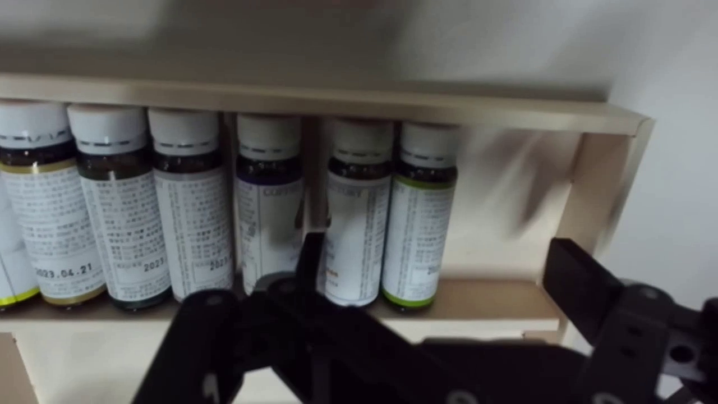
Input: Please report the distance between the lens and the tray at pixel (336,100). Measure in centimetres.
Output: Approx. 13.0 centimetres
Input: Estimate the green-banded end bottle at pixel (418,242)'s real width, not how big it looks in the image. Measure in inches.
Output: Approx. 0.9 inches
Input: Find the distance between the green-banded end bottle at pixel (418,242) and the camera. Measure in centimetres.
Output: Approx. 15.6 centimetres
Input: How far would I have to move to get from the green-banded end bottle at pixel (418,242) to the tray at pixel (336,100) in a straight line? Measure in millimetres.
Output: Approx. 62 millimetres
